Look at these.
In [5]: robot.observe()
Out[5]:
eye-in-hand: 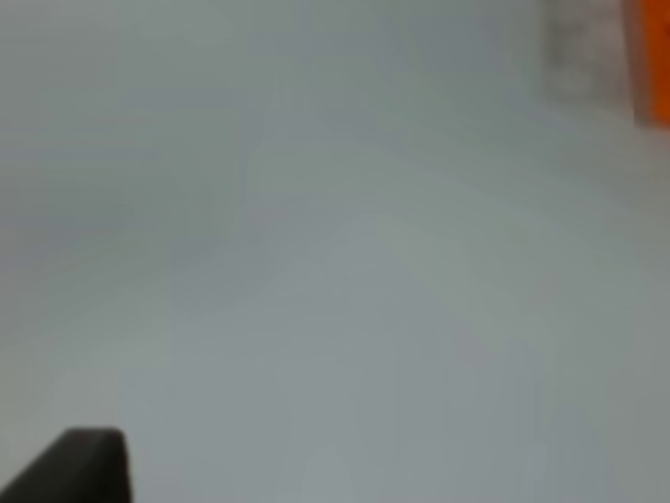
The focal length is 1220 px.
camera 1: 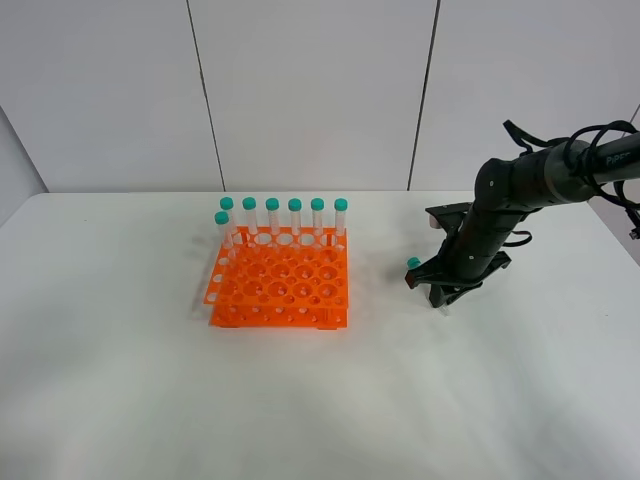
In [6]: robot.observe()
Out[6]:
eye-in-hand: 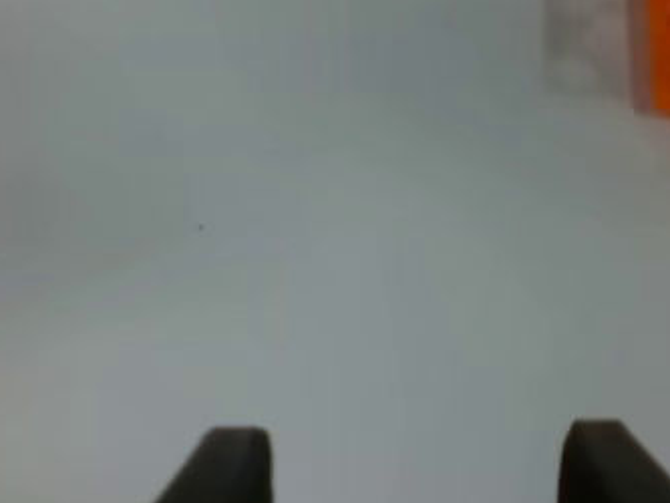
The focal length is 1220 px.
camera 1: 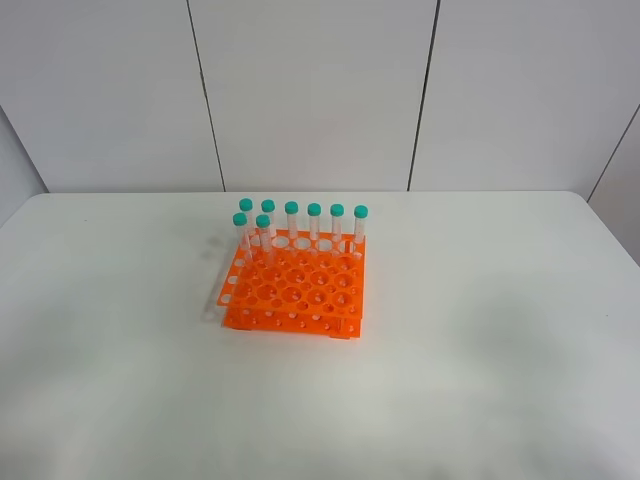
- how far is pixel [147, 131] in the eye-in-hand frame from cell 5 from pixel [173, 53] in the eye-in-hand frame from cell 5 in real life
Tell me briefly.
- 4.0 cm or so.
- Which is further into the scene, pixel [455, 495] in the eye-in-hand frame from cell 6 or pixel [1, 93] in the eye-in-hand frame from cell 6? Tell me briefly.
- The more distant is pixel [1, 93] in the eye-in-hand frame from cell 6.
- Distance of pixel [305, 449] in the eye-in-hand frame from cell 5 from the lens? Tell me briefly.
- Roughly 39.2 cm from the viewpoint.
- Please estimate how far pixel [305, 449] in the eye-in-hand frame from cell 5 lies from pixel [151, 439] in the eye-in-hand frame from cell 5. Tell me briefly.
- It's about 4.8 cm.
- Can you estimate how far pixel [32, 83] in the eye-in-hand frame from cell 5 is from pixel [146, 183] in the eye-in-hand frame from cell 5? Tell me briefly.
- Straight line: 6.1 cm.
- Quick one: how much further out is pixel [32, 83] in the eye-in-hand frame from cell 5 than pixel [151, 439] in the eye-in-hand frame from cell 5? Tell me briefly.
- Estimated 6.9 cm.
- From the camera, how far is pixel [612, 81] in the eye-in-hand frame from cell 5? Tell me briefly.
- Roughly 49.2 cm.
